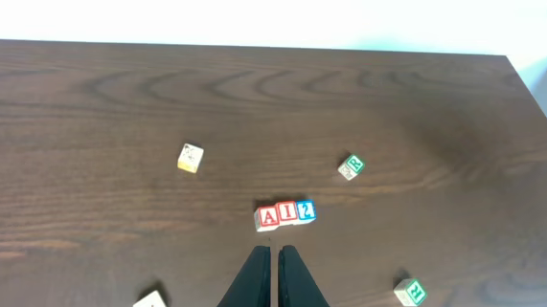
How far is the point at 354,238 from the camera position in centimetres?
52.0

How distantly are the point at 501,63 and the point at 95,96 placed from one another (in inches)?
40.64

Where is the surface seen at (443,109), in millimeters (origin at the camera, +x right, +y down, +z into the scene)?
(395, -103, 722)

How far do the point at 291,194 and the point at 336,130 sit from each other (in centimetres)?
16.9

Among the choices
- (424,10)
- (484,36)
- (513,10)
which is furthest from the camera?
(484,36)

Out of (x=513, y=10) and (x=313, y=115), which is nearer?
(x=313, y=115)

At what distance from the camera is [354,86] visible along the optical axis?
67.5 cm

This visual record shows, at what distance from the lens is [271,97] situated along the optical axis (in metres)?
0.60

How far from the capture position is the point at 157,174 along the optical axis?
0.47 m

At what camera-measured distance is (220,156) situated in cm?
51.6

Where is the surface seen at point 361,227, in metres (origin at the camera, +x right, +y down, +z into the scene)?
(0.150, 0.126, 0.532)

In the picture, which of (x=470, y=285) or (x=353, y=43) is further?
(x=353, y=43)

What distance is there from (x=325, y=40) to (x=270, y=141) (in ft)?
0.95

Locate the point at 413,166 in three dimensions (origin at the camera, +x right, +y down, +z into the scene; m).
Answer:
(0.279, 0.027, 0.621)

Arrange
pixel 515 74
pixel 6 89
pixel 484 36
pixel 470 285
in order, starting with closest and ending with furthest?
1. pixel 6 89
2. pixel 470 285
3. pixel 484 36
4. pixel 515 74

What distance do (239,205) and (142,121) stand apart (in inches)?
8.18

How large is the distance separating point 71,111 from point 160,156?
15.4 centimetres

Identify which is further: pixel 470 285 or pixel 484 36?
pixel 484 36

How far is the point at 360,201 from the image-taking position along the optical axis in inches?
21.77

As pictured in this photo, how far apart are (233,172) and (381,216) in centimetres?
27.3

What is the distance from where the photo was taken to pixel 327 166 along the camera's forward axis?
56.5cm

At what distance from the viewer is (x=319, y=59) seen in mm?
680

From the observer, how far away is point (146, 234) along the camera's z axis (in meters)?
0.43
